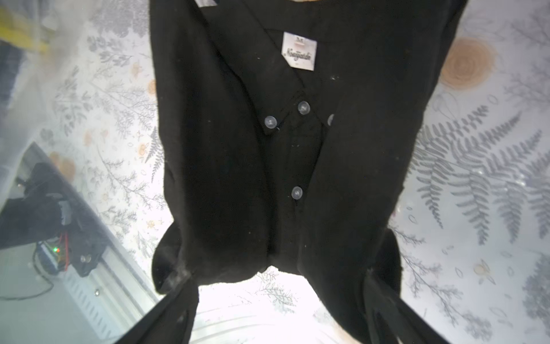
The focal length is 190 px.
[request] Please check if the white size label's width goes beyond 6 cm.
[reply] no
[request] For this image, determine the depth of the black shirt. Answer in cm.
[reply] around 18.1 cm
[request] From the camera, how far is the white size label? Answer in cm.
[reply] around 18.5 cm
